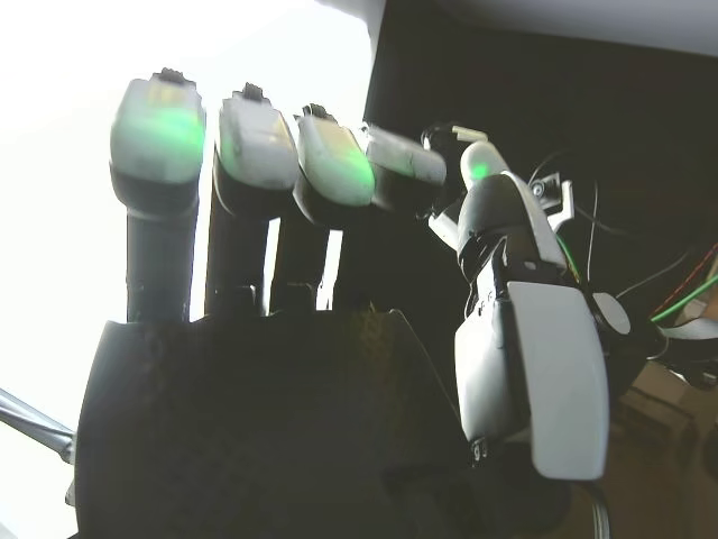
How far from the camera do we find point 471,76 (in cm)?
73.7

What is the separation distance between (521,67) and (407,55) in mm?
273

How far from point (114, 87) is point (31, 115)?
74mm

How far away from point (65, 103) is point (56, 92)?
0.010 meters

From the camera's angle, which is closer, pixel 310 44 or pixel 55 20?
pixel 55 20

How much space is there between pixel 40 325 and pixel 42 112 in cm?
19.3

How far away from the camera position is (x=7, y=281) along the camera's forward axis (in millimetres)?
301

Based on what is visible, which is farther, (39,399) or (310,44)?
(310,44)

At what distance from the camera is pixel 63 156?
1.005ft

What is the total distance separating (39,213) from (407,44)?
0.598 metres

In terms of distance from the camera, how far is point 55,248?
321 millimetres

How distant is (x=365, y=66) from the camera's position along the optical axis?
0.545 m

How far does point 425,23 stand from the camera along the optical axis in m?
0.623

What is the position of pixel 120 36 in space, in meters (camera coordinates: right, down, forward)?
(-0.222, -0.234, 0.311)

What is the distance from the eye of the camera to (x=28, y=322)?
0.320 metres

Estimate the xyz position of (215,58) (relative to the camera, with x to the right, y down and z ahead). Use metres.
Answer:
(-0.159, -0.253, 0.380)

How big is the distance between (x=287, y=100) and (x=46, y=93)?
0.854 ft

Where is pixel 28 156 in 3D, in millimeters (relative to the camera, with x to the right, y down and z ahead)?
(-286, -114, 288)

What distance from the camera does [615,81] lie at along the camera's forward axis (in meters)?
0.668

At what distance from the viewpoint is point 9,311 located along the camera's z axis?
12.10 inches
